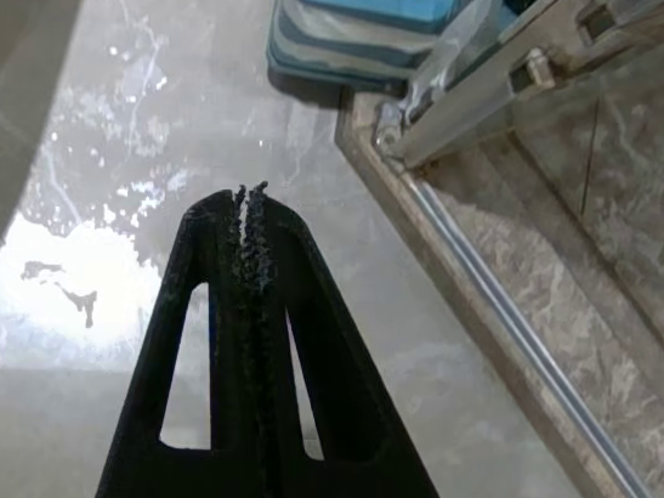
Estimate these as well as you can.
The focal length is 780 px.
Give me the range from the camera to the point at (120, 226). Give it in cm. 60.2 centimetres.
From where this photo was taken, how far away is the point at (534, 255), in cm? 61.8 centimetres.
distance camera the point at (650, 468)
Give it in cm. 61.8 centimetres.
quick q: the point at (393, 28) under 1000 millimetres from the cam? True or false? True.
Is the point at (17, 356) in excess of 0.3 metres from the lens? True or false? True.
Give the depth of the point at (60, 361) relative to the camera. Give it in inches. 22.9 inches.
